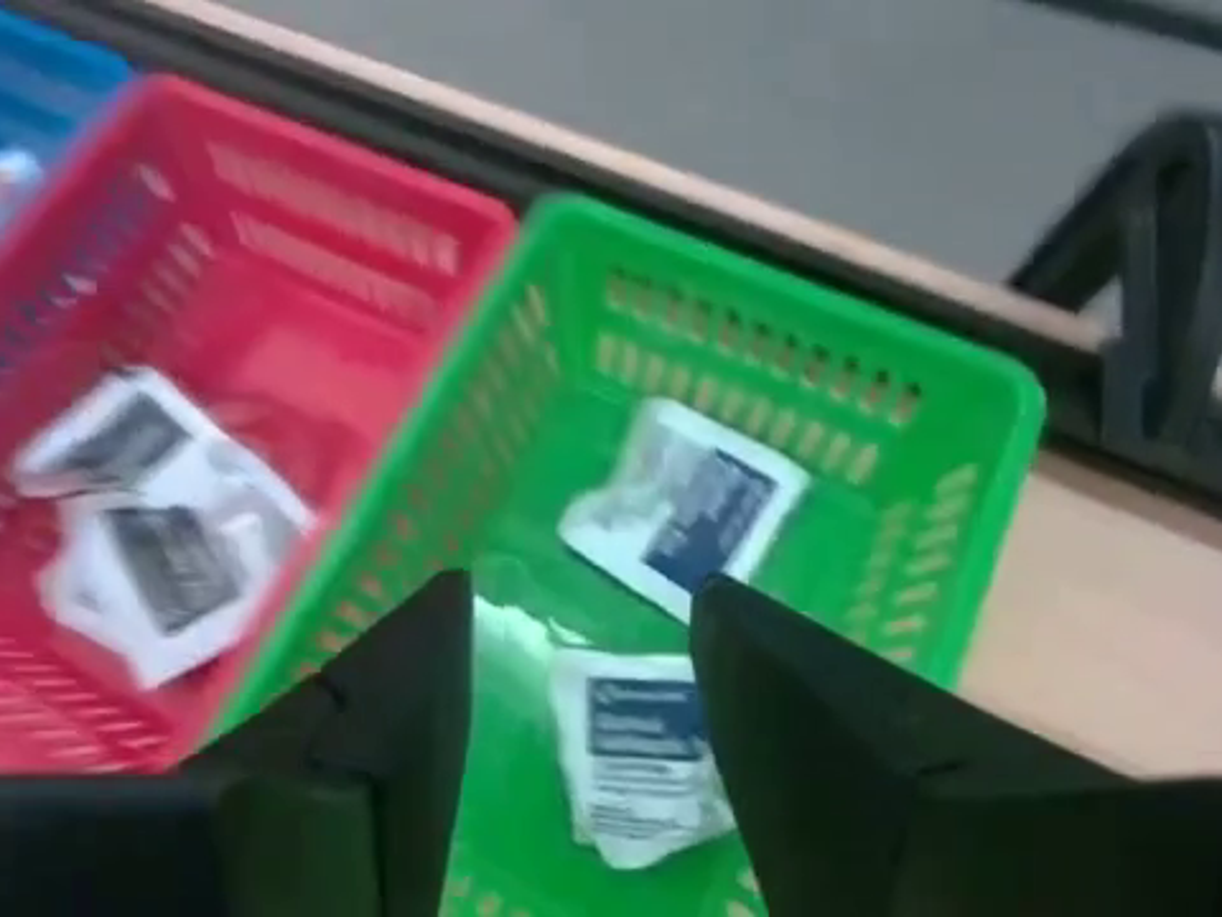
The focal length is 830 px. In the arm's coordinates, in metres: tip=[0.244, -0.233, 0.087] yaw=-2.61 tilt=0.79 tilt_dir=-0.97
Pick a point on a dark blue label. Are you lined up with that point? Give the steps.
Dark blue label: pixel (726, 495)
Where the gripper would land if lowered straight down: (578, 707)
Offset right in the picture ≈ 0.040 m
Offset up in the picture ≈ 0.053 m
Picture right, in the arm's axes = (cos(yaw), sin(yaw)) = (cos(-2.61), sin(-2.61)) = (-0.862, -0.507)
Picture up, in the arm's axes = (-sin(yaw), cos(yaw)) = (0.507, -0.862)
Move = offset right × picture right + offset up × picture up = 0.040 × (-0.862, -0.507) + 0.053 × (0.507, -0.862) = (-0.008, -0.066) m
New position = tip + move = (0.244, -0.233) + (-0.008, -0.066) = (0.236, -0.299) m
Length of the move = √((-0.008)² + (-0.066)²) = 0.066 m
Lined up (within 0.02 m)? 0.066 ≥ 0.02, so no
